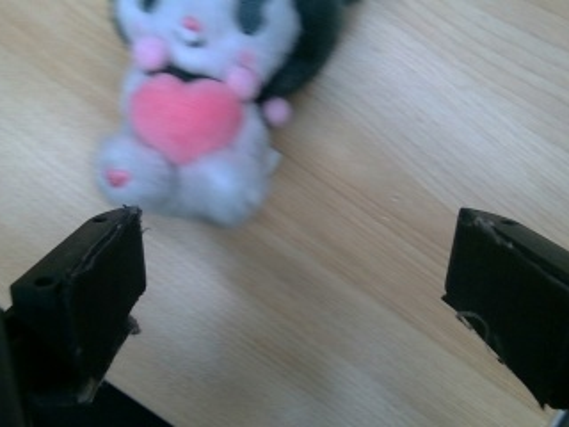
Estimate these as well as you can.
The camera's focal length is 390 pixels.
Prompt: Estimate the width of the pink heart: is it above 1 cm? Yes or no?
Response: yes

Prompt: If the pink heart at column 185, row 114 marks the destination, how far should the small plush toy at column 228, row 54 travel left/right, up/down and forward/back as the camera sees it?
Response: left 1.2 cm, then down 1.8 cm, then back 0.2 cm

